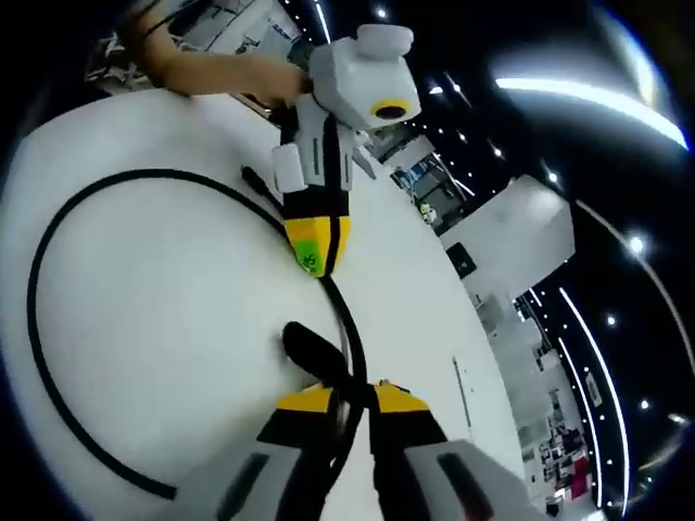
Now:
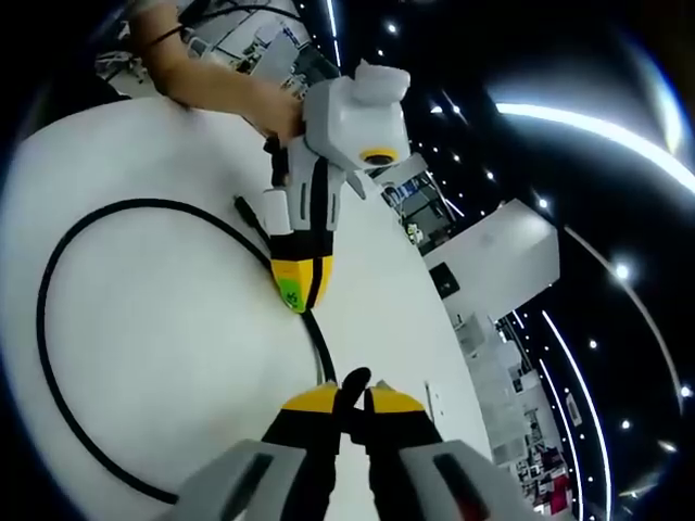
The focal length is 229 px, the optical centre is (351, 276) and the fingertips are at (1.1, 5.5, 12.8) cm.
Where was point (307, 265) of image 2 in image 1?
[324, 224]
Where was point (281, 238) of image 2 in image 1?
[296, 195]
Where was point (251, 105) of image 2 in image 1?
[254, 78]
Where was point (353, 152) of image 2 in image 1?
[363, 106]
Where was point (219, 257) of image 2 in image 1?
[230, 224]
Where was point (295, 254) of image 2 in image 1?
[311, 211]
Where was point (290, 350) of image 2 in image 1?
[311, 318]
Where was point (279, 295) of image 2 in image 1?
[295, 260]
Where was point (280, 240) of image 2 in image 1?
[294, 197]
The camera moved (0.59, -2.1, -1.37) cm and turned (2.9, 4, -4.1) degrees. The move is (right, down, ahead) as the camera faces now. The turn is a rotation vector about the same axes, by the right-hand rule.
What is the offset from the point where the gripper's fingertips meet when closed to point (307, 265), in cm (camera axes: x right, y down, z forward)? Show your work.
Same point in image 1: (324, 224)
Lens distortion: small
Without the rotation = (324, 224) rotated by (-2.9, -4, 4.1) degrees = (311, 233)
Parallax in y = 233 − 265 = -32 px
Pixels from centre = 233 − 276 = -43 px
Depth = (focal length × move down − pixels from centre × move ahead) / parallax = (229 × (-2.1) − (-43) × (-1.37)) / (-32) = (-480.9 − 58.91) / (-32) = -539.81 / (-32) = 16.9 cm
Right of the camera = (x − centre x) × depth / focal length = (307 − 351) × 16.9 / 229 = -3.2 cm
Down from the camera = (y − centre y) × depth / focal length = (265 − 276) × 16.9 / 229 = -0.8 cm
Offset = (right, down, depth) − fingertips = (-3.2, -0.8, 16.9) − (1.1, 5.5, 12.8) = (-4.3, -6.3, 4.1) cm
Between the fingers? no
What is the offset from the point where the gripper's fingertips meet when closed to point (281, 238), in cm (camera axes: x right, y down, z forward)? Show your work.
Same point in image 1: (296, 195)
Lens distortion: too large to triangulate
Depth ≈ 15.6 cm
Right of the camera ≈ -4.9 cm
Down from the camera ≈ -2.7 cm
Offset = (right, down, depth) − fingertips = (-4.9, -2.7, 15.6) − (1.1, 5.5, 12.8) = (-6.0, -8.2, 2.8) cm
Between the fingers? no
